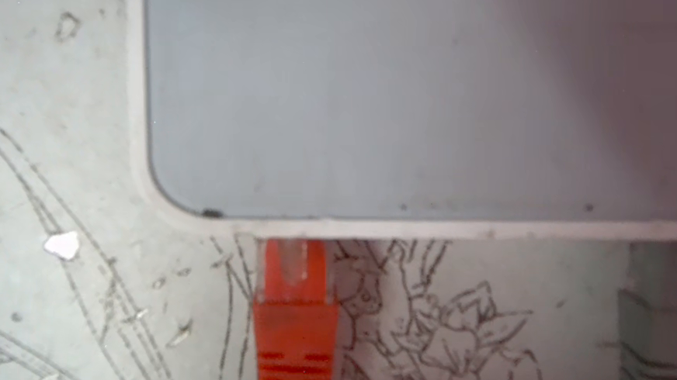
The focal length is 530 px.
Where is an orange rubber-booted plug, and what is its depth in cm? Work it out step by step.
Pixel: (295, 307)
Endpoints: (256, 338), (335, 338)
Span in pixels = 335 − 256 = 79 px
Real span ≈ 1.2 cm
Distance = focal length × real span ÷ span in pixels = 530 × 1.2 ÷ 79 = 8.1 cm
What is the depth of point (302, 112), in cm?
7.0
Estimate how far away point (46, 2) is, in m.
0.092
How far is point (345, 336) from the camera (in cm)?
9.6
